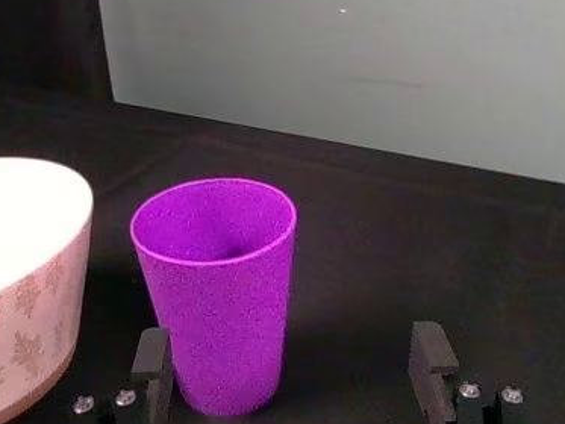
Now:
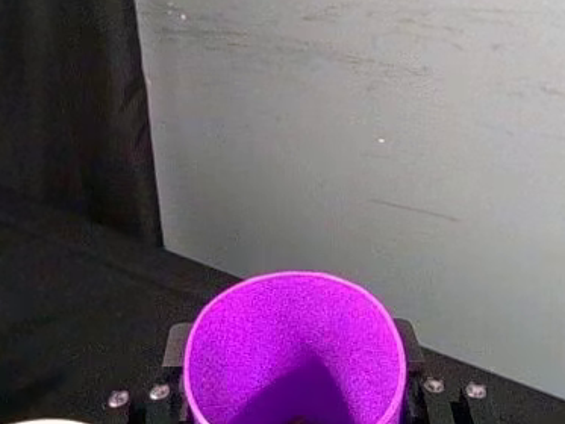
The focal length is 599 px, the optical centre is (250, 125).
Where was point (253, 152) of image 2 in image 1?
[214, 42]
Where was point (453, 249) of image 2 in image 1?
[419, 117]
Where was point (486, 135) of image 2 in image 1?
out of view
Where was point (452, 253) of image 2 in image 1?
[417, 122]
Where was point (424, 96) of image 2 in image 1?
out of view
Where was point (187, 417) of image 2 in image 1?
on the gripper
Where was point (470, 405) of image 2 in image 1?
on the gripper
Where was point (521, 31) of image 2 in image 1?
out of view
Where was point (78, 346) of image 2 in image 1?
hidden
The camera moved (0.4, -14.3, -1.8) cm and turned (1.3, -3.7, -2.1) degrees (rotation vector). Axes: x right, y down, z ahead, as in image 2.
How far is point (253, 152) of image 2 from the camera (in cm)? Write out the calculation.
In image 1: (214, 42)
Lens distortion: small
Without the rotation = (214, 42) rotated by (-1.3, 3.7, 2.1) degrees = (256, 55)
Shift in y = 55 - 152 = -97 px
Pixels from centre = 55 - 125 = -70 px
Depth = (focal length × move down - pixels from centre × move ahead) / shift = (599 × (-14.3) - (-70) × (-1.8)) / (-97) = (-8565.7 - 126) / (-97) = -8691.7 / (-97) = 89.6 cm
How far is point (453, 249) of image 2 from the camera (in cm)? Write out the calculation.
In image 1: (419, 117)
Lens distortion: small
Without the rotation = (419, 117) rotated by (-1.3, 3.7, 2.1) degrees = (462, 138)
Shift in y = 138 - 249 = -111 px
Pixels from centre = 138 - 125 = 13 px
Depth = (focal length × move down - pixels from centre × move ahead) / shift = (599 × (-14.3) - 13 × (-1.8)) / (-111) = (-8565.7 - (-23.4)) / (-111) = -8542.3 / (-111) = 77.0 cm
